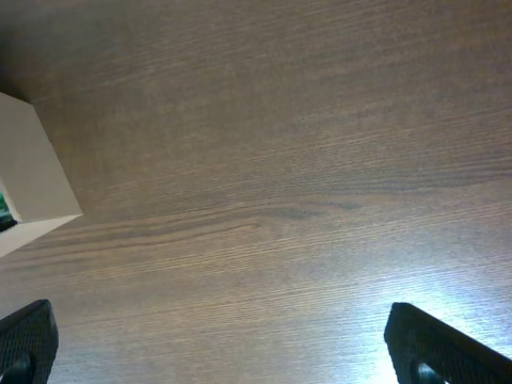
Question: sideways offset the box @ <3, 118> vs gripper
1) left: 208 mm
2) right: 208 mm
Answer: 1

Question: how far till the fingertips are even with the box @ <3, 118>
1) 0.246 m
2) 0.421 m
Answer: 1

